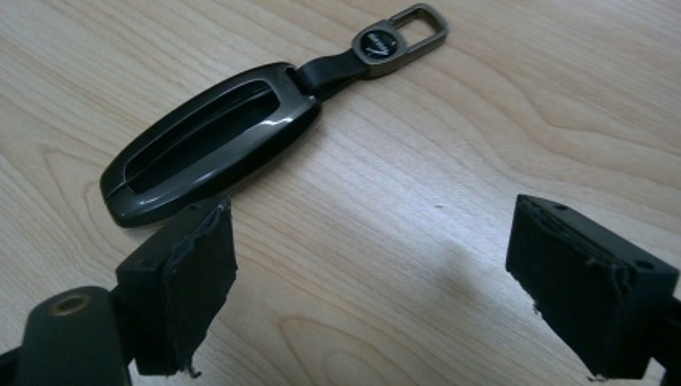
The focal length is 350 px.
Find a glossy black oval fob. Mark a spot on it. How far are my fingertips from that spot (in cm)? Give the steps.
Where the fingertips would meet: pixel (367, 213), depth ≈ 11.2 cm
Glossy black oval fob: pixel (228, 132), depth ≈ 12.9 cm
Ahead = object depth - fingertip depth = 12.9 - 11.2 = 1.7 cm
Right of the fingertips ≈ -5.0 cm
Down from the fingertips ≈ -2.9 cm
Distance = √(ahead² + right² + down²) = √(1.7² + (-5.0)² + (-2.9)²) = 6.0 cm
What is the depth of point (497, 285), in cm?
12.3
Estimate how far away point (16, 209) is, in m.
0.145
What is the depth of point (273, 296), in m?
0.128
